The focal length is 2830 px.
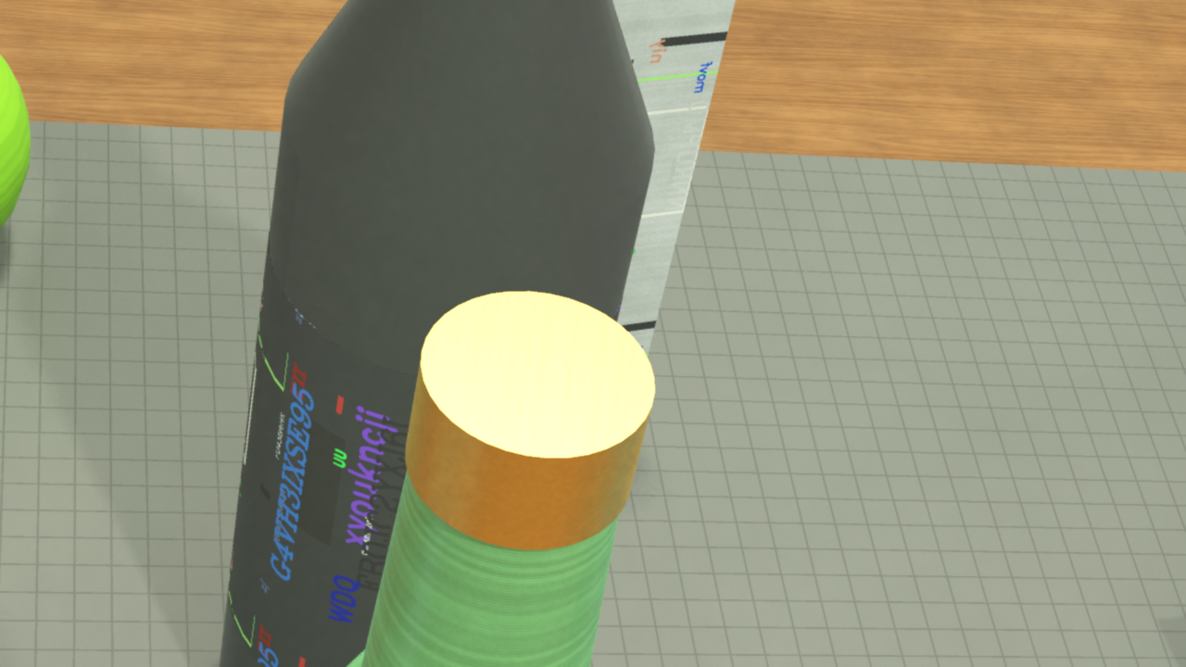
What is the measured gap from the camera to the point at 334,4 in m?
2.142

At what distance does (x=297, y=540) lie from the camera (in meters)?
0.618

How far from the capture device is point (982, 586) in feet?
2.507

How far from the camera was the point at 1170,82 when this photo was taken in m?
2.247

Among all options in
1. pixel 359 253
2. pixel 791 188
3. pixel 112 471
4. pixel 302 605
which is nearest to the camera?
pixel 359 253

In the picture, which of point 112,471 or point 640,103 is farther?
point 112,471

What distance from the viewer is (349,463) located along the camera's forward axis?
0.594 meters

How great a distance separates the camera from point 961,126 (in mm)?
2160

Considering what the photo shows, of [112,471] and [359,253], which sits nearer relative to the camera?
[359,253]

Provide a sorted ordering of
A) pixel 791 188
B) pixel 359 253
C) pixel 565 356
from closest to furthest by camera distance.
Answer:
pixel 565 356 < pixel 359 253 < pixel 791 188

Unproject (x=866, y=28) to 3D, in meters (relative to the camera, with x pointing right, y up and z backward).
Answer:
(0.216, 0.241, -2.233)

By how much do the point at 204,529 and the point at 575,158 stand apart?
0.737 ft

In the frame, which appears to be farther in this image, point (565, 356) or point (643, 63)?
point (643, 63)

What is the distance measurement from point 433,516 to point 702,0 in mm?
341

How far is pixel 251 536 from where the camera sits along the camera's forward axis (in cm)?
63.5

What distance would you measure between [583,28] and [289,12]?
1.610m

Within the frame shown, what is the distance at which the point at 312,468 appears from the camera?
0.601 m

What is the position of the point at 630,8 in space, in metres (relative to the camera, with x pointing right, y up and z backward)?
(0.009, 0.078, -0.678)

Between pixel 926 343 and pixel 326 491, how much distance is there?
279 mm

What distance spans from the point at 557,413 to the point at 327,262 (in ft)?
0.711

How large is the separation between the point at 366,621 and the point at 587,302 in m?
0.099

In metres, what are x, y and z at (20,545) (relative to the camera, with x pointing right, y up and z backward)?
(-0.145, -0.054, -0.719)

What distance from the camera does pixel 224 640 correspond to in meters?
0.675
